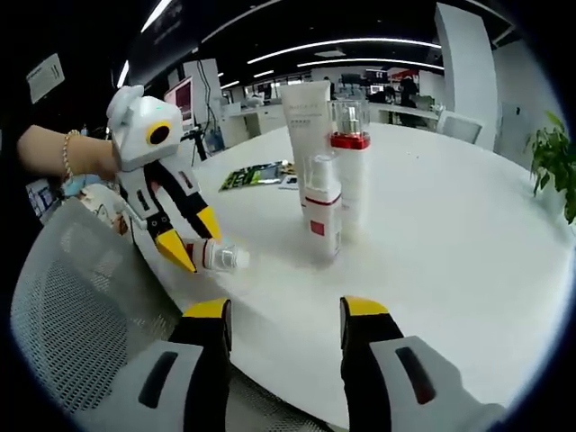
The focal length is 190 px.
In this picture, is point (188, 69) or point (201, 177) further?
point (188, 69)

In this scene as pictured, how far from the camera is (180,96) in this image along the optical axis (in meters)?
0.64

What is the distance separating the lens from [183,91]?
0.61m

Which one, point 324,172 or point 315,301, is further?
point 315,301

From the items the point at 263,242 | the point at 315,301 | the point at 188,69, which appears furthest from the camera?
the point at 188,69

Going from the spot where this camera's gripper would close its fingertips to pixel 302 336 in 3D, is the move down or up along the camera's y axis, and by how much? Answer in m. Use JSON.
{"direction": "down", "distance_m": 0.052}

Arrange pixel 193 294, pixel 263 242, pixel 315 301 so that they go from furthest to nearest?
pixel 263 242 → pixel 193 294 → pixel 315 301

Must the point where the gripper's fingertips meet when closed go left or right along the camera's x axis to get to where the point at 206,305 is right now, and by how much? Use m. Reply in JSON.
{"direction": "left", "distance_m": 0.055}

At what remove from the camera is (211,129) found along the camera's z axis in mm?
3702

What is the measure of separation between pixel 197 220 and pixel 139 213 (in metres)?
0.07

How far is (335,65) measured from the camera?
14.073 ft

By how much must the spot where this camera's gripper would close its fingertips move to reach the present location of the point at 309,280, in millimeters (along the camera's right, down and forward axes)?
(14, 13, 69)

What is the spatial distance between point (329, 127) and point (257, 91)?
586.9 centimetres

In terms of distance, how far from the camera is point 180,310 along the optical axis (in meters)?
0.18

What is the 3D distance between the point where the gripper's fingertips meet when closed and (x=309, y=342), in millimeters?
57

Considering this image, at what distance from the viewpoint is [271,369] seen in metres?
0.12

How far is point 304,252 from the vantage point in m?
0.23

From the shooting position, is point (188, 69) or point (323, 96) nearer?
point (323, 96)

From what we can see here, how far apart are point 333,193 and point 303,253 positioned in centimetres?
9.7

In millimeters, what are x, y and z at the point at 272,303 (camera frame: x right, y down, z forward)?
(-13, 89, 180)

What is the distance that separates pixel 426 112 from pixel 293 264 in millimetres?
3339

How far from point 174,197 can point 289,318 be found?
18.3 cm

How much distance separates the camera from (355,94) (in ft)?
14.27

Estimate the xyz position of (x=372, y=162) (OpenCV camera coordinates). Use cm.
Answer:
(21.8, -13.6, 43.1)

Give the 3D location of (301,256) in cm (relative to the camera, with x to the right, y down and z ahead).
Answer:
(1.9, 4.9, 22.7)

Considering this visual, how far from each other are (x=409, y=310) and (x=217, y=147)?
433.9cm

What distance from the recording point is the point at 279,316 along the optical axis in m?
0.17
